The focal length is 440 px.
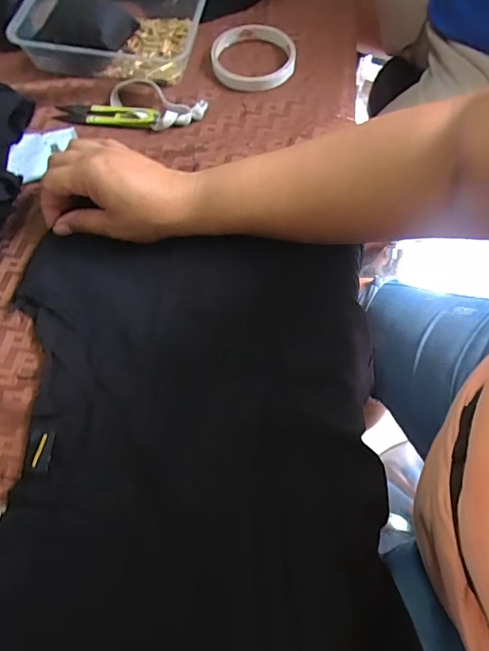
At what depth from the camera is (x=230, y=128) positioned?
0.414 m

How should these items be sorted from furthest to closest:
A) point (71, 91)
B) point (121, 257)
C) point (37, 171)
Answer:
point (71, 91) → point (37, 171) → point (121, 257)

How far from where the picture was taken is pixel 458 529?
272mm

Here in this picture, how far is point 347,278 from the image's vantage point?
34.6 centimetres

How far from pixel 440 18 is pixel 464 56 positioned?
2.65 inches

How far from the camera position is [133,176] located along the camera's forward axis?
0.322 meters

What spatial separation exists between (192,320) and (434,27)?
2.006 feet

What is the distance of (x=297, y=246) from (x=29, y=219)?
0.224m

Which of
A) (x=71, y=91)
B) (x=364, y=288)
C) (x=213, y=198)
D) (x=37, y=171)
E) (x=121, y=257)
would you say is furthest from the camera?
(x=364, y=288)

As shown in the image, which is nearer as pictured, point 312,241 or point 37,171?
point 312,241

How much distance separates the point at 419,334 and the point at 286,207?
0.272 meters

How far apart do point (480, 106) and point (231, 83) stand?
0.254 meters

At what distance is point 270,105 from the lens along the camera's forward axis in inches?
16.72

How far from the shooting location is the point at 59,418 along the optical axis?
0.297m

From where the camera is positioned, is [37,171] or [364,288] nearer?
[37,171]

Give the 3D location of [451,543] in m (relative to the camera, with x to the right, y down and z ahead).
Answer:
(0.132, 0.139, 0.280)

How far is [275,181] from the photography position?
311mm

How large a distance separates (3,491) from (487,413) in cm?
30.0

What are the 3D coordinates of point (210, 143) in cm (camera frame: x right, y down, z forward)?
(-3.1, -16.5, 40.0)

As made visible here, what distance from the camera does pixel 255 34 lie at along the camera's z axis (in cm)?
46.8

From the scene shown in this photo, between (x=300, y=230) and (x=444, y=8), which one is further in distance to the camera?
(x=444, y=8)

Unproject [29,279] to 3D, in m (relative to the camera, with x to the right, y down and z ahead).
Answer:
(-0.167, -0.035, 0.342)

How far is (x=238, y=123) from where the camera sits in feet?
1.368
